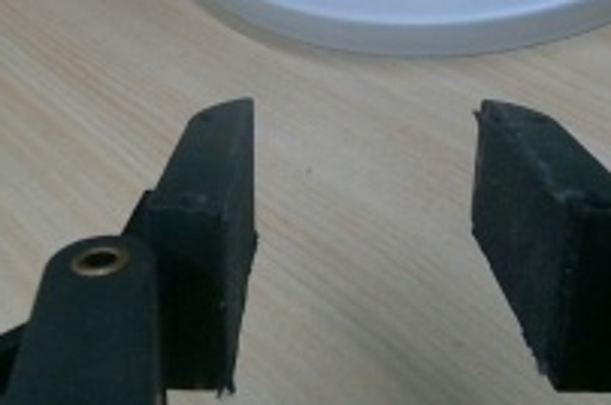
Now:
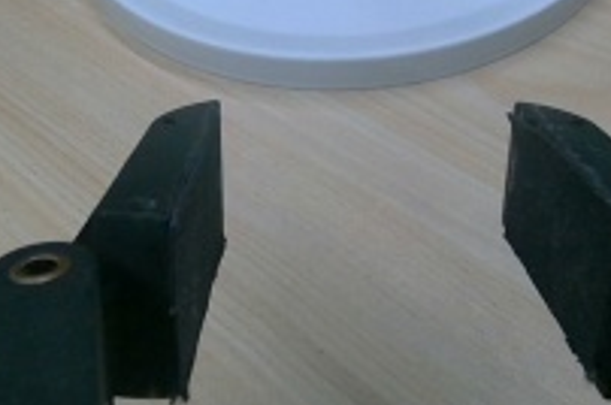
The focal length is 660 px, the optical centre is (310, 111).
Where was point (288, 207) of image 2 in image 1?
[407, 186]
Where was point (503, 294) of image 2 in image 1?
out of view
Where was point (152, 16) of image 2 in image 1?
out of view
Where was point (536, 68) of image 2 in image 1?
out of view
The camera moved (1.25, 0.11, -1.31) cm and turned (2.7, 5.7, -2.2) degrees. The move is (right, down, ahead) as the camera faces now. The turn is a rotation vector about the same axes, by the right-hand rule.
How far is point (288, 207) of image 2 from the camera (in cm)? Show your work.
In image 1: (407, 186)
Lens distortion: small
With the camera's turn undone = (407, 186) rotated by (-2.7, -5.7, 2.2) degrees = (338, 219)
Parallax in x = 338 - 288 = 50 px
Pixels from centre = 338 - 310 = 28 px
Depth = (focal length · move right - pixels from centre · move ahead) / parallax = (660 · 1.25 - 28 · (-1.31)) / 50 = (825 - (-36.68)) / 50 = 861.68 / 50 = 17.2 cm
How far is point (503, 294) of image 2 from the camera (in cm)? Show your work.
In image 1: out of view, so can't triangulate
Estimated depth ≈ 15.2 cm
